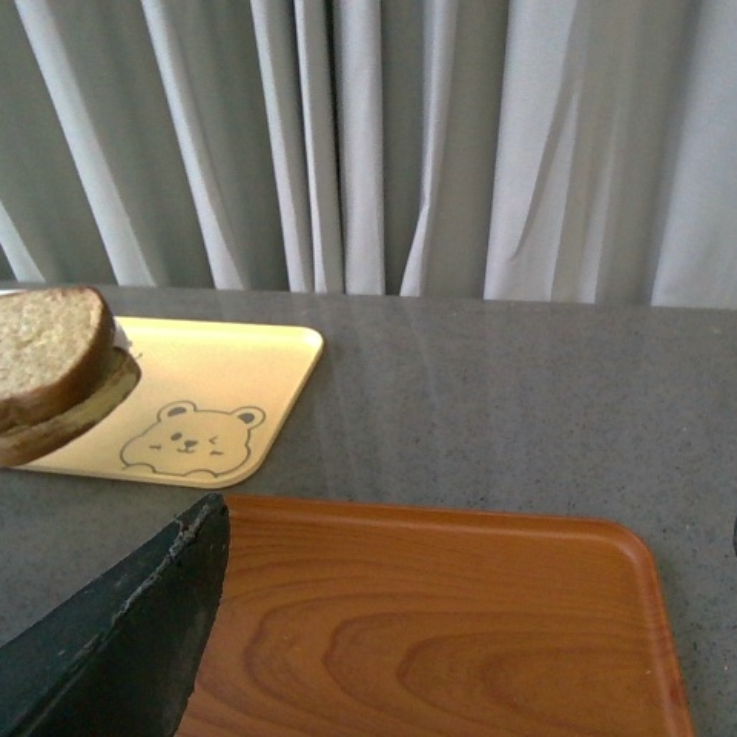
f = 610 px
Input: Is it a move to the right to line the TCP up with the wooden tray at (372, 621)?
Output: No.
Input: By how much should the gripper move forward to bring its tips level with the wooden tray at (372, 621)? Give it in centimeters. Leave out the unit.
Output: 16
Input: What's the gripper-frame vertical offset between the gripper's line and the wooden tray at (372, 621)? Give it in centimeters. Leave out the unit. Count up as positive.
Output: -23
